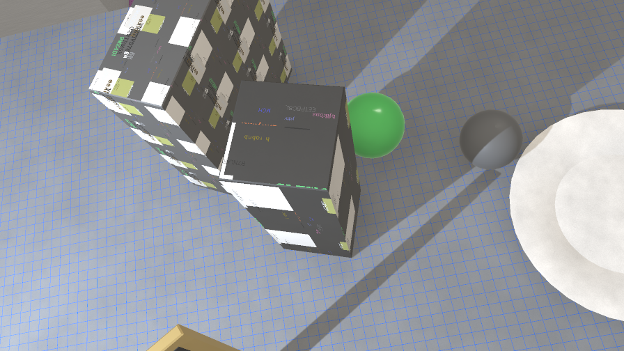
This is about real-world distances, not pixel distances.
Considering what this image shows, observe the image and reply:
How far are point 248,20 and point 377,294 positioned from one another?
281 millimetres

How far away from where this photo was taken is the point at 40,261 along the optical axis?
1.743 ft

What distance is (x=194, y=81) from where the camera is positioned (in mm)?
364

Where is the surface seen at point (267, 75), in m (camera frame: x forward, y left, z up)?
(0.500, 0.046, 0.103)

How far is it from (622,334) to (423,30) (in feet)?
1.20

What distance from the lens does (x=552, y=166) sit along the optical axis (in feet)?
1.57

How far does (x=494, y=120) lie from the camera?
451 mm

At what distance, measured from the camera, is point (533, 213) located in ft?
1.52

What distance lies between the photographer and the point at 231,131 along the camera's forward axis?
12.27 inches

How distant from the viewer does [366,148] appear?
0.47 metres

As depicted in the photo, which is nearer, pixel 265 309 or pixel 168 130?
pixel 168 130

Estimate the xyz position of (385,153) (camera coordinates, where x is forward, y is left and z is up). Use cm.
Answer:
(48.4, -7.3, 2.2)

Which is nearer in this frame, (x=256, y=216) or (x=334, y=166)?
(x=334, y=166)

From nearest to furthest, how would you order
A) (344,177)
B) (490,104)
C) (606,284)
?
(344,177), (606,284), (490,104)

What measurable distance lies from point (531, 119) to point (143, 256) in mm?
434

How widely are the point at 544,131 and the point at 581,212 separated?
3.34 inches

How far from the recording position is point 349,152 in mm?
372

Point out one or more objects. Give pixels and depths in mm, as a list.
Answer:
- ball (375, 125): 461 mm
- box (189, 75): 354 mm
